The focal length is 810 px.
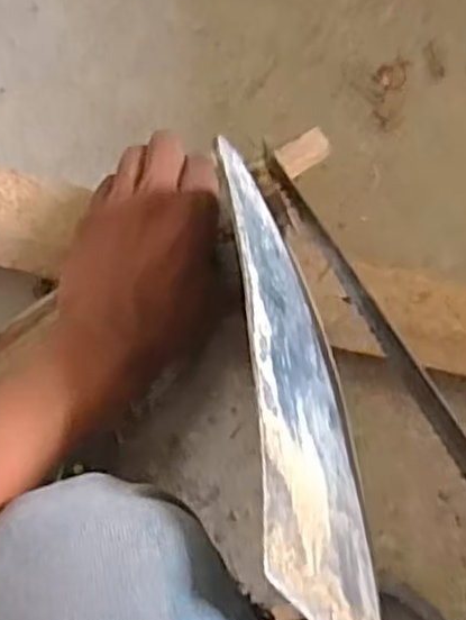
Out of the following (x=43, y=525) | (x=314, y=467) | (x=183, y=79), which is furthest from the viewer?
(x=183, y=79)

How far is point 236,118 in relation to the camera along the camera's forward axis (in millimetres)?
538

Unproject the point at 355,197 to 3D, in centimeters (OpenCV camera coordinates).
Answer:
(8.2, -7.6, 54.9)

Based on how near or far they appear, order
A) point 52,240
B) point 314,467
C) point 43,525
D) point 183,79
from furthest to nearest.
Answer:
point 183,79, point 52,240, point 314,467, point 43,525

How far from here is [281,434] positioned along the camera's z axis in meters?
0.306

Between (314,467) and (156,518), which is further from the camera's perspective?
(314,467)

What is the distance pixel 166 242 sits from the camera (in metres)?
0.424

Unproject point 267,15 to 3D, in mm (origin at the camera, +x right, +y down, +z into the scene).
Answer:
(24, -200, 544)

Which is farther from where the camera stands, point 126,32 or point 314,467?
point 126,32

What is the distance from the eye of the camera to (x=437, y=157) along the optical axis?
0.562 meters

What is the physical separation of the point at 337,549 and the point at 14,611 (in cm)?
12.9

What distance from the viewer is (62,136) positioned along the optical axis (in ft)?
1.724

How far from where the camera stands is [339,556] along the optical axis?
0.327 meters

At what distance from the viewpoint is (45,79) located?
0.523 m

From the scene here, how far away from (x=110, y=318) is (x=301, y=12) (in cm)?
27.3

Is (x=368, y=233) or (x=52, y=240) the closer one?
(x=52, y=240)

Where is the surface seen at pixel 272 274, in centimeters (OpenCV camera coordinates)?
(1.7, -1.6, 35.9)

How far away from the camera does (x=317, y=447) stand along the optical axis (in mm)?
340

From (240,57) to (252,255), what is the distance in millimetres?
246

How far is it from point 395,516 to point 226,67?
323 millimetres

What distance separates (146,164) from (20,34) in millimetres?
158

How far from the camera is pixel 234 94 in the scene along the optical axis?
53.9 cm

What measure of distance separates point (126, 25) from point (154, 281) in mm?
208
